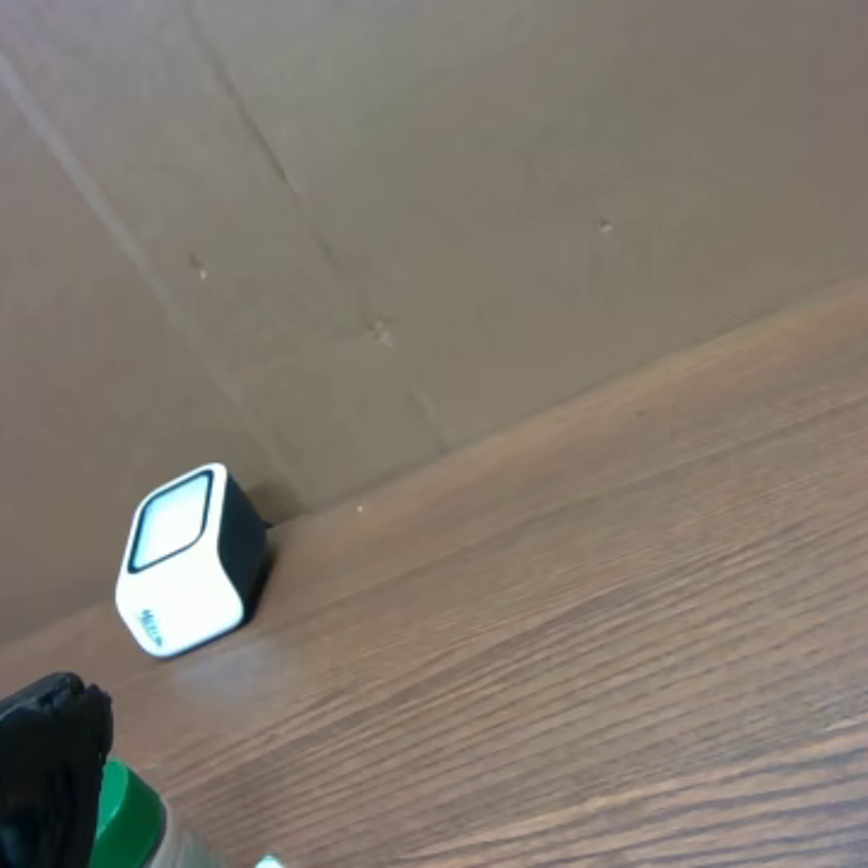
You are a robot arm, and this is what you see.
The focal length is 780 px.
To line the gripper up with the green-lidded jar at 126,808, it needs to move 0.149 m left.
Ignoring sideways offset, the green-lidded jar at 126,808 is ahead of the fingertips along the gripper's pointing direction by 0.140 m.
